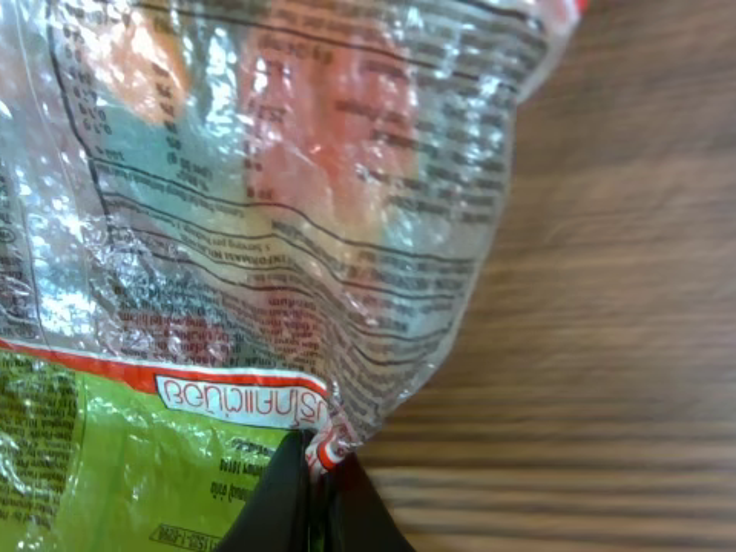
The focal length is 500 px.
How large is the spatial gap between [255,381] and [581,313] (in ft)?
0.195

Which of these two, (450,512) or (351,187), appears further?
(450,512)

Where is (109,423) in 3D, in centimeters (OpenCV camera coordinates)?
(-5.8, 3.3, 10.5)

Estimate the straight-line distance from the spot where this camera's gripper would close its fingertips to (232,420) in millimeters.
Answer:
19

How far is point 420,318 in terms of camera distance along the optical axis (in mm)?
86

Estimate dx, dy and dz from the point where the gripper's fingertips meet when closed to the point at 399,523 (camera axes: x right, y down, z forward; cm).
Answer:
(1.6, 1.6, 0.8)

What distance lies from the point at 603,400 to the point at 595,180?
37 mm

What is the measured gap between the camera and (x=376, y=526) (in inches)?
2.39

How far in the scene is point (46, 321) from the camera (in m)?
0.096

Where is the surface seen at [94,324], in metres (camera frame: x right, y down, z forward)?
(-0.055, 0.010, 0.095)

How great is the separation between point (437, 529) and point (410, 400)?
2.9cm

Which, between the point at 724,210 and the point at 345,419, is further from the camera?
the point at 345,419

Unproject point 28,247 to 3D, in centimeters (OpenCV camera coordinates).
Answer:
(-6.6, -0.6, 9.0)

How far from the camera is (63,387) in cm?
10.5

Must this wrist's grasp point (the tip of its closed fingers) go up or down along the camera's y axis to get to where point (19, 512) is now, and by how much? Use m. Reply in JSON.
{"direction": "down", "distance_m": 0.020}

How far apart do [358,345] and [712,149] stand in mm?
60

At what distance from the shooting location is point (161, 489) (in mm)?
104

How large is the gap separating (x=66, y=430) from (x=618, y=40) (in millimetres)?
127

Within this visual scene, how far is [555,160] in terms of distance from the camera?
7.8 centimetres

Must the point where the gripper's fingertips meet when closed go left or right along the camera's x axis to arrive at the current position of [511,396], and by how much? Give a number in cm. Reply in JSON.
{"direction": "right", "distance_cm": 3.5}

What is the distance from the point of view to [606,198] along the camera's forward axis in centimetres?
7.9

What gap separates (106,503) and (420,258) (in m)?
0.089

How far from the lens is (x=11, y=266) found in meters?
0.091

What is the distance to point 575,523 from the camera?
0.096 metres
